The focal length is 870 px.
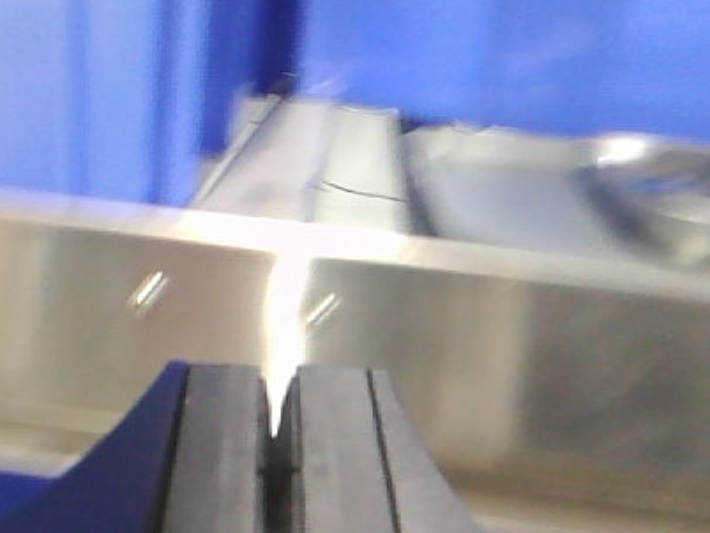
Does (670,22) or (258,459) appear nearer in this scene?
(258,459)

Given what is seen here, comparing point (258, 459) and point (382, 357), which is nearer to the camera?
point (258, 459)

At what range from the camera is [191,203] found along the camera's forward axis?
1.077 ft

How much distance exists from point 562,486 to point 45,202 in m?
0.186

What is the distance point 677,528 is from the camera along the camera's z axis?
11.75 inches

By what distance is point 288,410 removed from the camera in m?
0.105

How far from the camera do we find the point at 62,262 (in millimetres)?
263

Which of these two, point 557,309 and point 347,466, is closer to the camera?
point 347,466

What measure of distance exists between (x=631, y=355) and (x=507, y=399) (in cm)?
3.8

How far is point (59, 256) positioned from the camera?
0.862 feet

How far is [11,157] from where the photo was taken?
289 millimetres

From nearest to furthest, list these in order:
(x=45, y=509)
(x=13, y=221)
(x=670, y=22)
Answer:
(x=45, y=509) < (x=13, y=221) < (x=670, y=22)

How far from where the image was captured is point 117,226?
0.261 m

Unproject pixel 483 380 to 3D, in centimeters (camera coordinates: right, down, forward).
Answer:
(3.9, 3.5, 27.7)

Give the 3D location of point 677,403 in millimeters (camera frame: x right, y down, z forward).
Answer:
(96, 41, 278)

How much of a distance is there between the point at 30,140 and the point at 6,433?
3.92 inches

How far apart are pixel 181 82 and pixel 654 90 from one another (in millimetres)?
327

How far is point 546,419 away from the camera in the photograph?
0.913 feet

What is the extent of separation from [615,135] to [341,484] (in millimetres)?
474

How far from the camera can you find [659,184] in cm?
50.0

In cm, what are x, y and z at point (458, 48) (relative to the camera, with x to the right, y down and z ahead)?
(6.3, -13.5, 54.6)

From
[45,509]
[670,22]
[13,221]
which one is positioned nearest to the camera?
[45,509]

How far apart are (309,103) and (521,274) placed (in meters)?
0.275
